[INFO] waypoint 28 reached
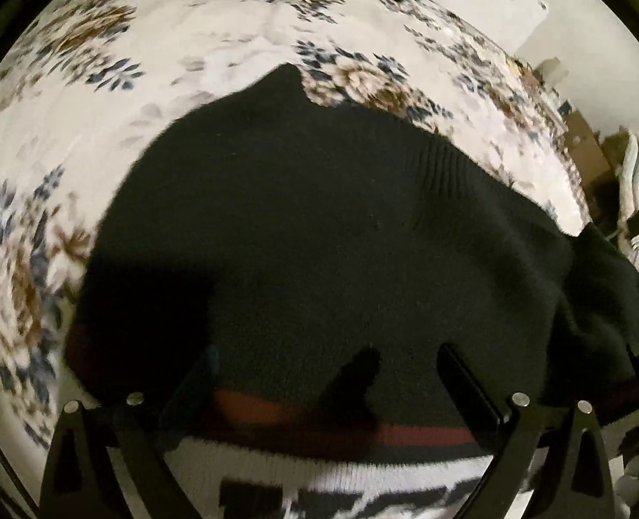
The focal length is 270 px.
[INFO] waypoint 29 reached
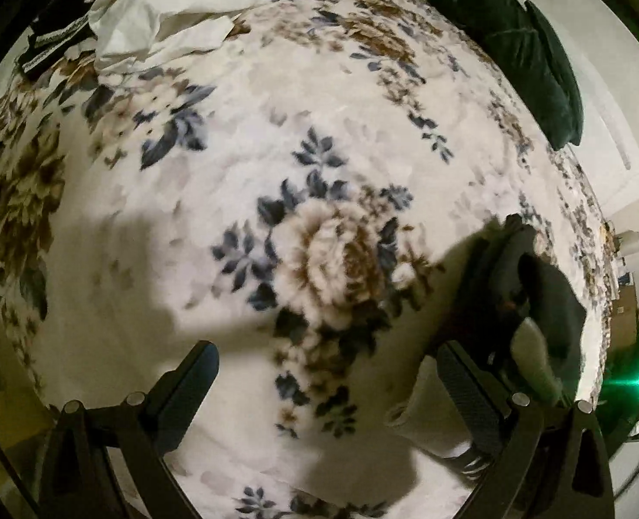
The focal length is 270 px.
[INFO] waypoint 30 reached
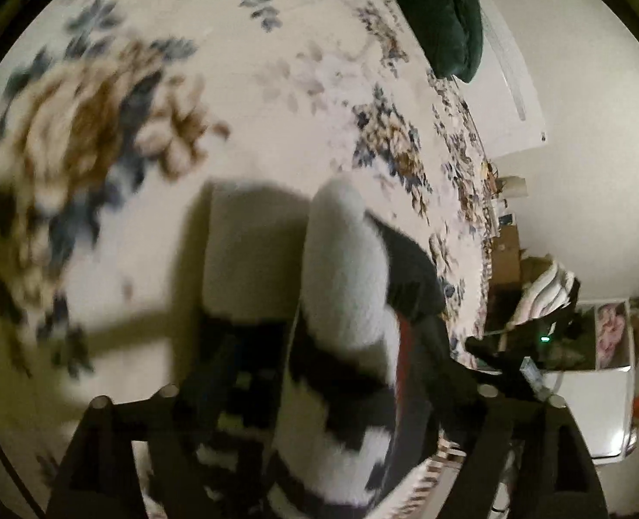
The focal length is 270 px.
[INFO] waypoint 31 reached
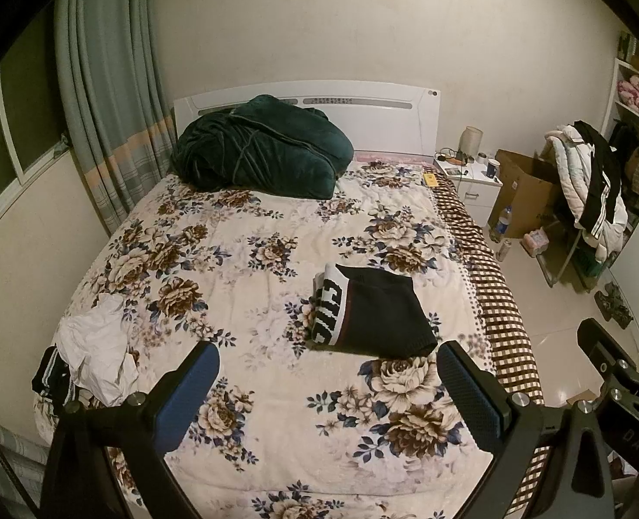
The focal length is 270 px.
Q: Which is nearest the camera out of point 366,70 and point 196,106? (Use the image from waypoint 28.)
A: point 196,106
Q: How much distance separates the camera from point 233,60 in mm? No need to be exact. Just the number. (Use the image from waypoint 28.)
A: 196
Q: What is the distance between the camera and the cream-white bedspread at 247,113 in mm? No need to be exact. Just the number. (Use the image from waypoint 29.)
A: 212
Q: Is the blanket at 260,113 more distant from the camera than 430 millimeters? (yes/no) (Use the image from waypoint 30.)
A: No.
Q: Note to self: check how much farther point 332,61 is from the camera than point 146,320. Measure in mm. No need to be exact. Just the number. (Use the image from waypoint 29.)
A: 115
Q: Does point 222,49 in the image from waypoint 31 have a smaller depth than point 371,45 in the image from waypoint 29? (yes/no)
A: No.
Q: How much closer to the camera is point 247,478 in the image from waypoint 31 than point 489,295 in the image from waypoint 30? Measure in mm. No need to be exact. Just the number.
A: 1387
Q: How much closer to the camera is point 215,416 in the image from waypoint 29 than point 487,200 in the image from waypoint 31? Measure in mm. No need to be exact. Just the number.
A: 1385
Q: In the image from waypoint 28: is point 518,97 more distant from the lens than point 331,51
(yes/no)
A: Yes.
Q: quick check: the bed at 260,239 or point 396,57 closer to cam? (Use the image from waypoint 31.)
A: bed at 260,239
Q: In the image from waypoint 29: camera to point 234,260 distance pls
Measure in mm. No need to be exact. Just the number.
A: 179
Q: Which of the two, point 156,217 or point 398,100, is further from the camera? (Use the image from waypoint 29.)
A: point 398,100
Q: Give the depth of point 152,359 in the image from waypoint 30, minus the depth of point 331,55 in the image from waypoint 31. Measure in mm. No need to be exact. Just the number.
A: -1176
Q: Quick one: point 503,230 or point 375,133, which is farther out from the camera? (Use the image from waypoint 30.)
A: point 503,230
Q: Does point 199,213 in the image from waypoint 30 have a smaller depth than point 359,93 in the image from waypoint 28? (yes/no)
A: Yes.
